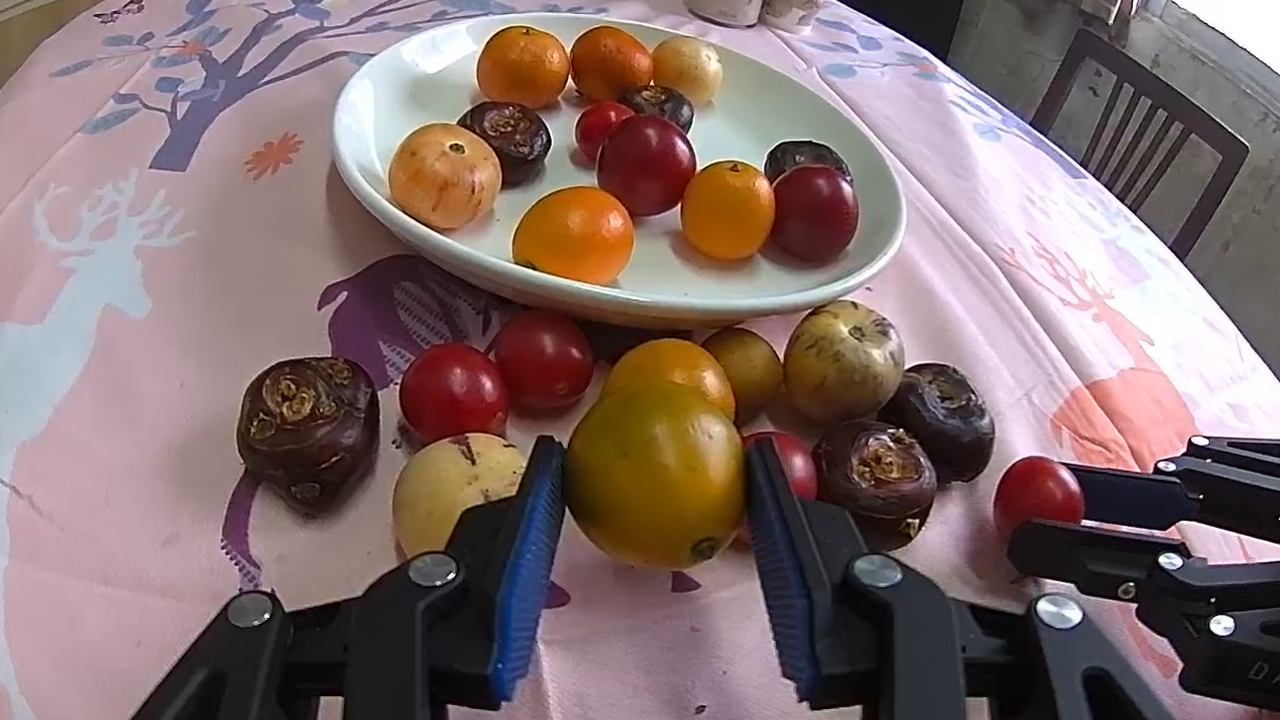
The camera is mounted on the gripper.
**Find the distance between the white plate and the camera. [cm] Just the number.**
27.8

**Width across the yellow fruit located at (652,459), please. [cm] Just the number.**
3.4

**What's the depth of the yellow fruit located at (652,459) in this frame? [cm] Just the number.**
10.8

